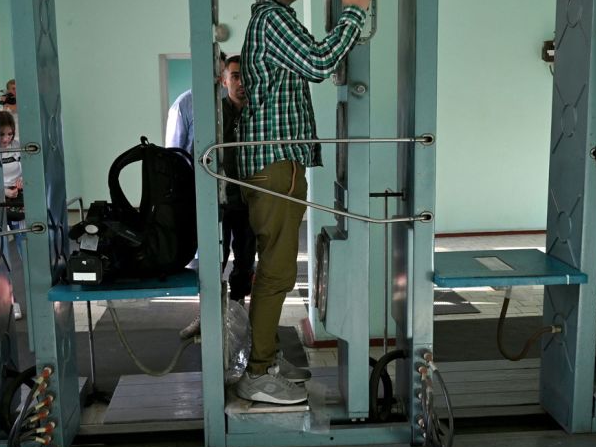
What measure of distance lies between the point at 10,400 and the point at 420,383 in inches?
67.3

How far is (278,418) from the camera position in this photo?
3189 mm

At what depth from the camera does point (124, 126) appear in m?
11.0

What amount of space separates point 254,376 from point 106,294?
0.73 meters

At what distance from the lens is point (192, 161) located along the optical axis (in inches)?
126

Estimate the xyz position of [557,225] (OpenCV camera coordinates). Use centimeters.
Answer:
(117, 1, 343)

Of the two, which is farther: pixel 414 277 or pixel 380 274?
pixel 380 274

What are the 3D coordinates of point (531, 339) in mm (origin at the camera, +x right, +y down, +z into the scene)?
(1039, 515, 3381)

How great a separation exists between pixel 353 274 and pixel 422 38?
997mm

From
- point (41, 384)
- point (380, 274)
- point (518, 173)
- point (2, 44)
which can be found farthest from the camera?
point (2, 44)

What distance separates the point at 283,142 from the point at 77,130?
28.5ft

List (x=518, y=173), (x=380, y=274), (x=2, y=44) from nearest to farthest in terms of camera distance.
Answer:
1. (x=380, y=274)
2. (x=518, y=173)
3. (x=2, y=44)

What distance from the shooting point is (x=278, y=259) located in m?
3.10

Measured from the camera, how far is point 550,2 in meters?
8.33

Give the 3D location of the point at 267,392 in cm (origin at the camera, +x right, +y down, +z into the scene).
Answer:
(-13, 71, 319)

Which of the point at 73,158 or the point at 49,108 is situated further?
the point at 73,158

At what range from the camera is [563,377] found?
3.40 metres

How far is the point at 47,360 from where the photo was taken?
3.06m

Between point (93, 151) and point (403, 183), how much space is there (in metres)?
8.54

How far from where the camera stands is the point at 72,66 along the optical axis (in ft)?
35.2

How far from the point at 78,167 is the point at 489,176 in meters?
5.90

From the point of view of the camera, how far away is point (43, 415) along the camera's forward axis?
3.00 metres

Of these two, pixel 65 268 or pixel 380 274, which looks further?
pixel 380 274
